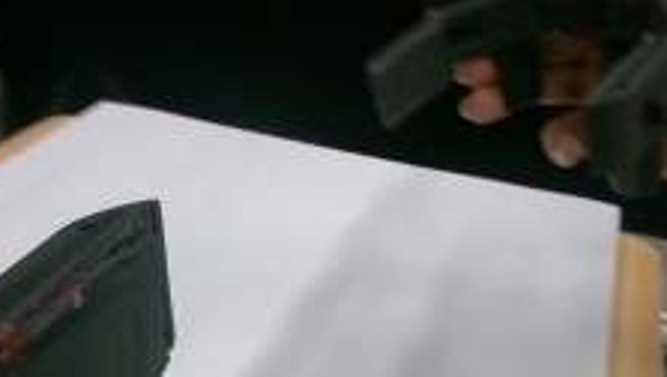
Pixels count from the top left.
For the point at (22, 369) versus the point at (112, 136), closer to the camera is the point at (22, 369).
From the lens, the point at (210, 34) is about 137.2 centimetres away.
The estimated depth of the point at (345, 261) from the camera is 46.2 centimetres.
The point at (210, 73) lies at roughly 142.4 centimetres from the camera.
